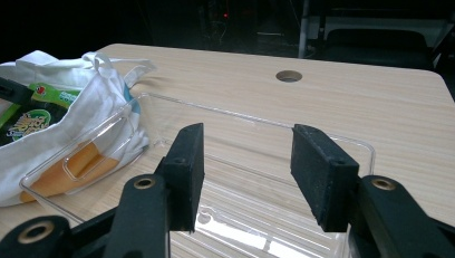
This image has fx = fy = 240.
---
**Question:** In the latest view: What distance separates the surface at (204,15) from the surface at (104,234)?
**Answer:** 1909 mm

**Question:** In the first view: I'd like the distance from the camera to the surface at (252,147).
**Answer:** 321 mm

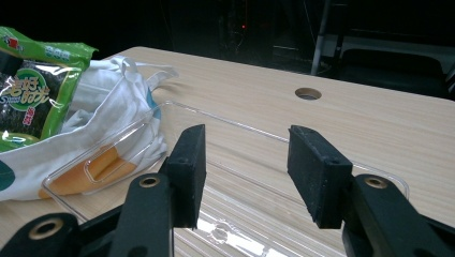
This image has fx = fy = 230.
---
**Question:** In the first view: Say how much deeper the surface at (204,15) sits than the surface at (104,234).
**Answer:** 1702 mm

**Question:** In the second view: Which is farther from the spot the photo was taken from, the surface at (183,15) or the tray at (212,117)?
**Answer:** the surface at (183,15)

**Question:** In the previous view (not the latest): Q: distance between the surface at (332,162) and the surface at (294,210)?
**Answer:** 191 mm

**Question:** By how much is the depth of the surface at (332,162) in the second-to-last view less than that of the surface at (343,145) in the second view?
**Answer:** 259 mm

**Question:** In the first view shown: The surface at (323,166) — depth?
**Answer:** 74 mm

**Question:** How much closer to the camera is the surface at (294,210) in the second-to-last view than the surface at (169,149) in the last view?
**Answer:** 88 mm

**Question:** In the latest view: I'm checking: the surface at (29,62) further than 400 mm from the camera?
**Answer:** no

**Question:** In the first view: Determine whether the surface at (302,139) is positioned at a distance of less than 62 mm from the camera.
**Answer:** no

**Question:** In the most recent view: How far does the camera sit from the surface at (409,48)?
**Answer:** 1105 mm

